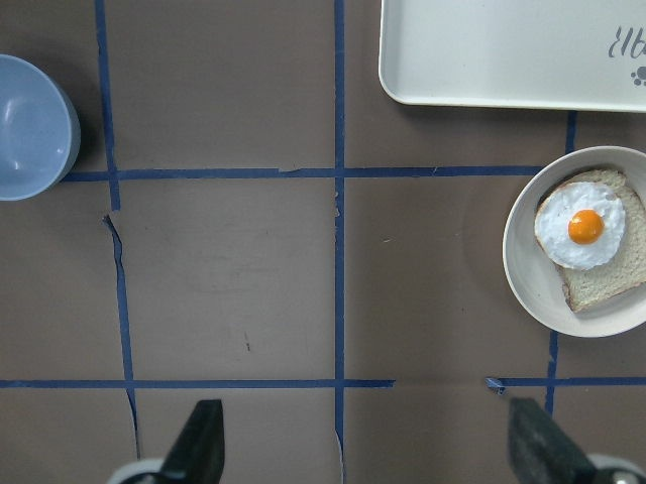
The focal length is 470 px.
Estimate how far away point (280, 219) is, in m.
0.500
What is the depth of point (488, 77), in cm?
47.4
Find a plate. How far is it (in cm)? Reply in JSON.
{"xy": [532, 276], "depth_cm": 50.4}
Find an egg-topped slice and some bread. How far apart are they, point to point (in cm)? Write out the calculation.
Egg-topped slice: at (579, 224), depth ≈ 46.8 cm
Bread: at (586, 287), depth ≈ 49.4 cm
Offset in the image plane ≈ 7.0 cm
Depth offset = 49.4 - 46.8 = 2.6 cm
Straight-line distance = √(offset in the image plane² + depth offset²) = √(7.0² + 2.6²) = 7.5 cm
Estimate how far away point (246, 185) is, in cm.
49.4
